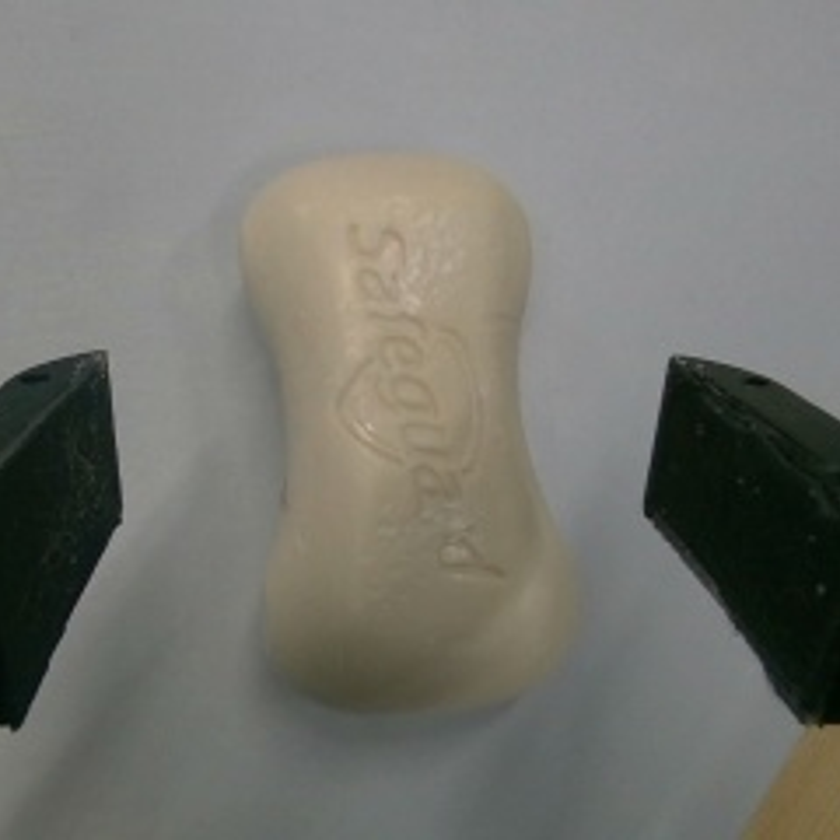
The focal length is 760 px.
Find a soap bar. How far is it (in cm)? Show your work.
Pixel: (421, 586)
Edge pixels: (392, 154), (428, 709)
Span in the image = sqrt((428 - 392)**2 + (709 - 154)**2) = 556 px
Real span ~ 8.8 cm
Distance = focal length * real span / span in the image = 760 * 8.8 / 556 = 12.0 cm
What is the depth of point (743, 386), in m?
0.09
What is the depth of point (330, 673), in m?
0.11
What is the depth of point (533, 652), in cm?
11.4
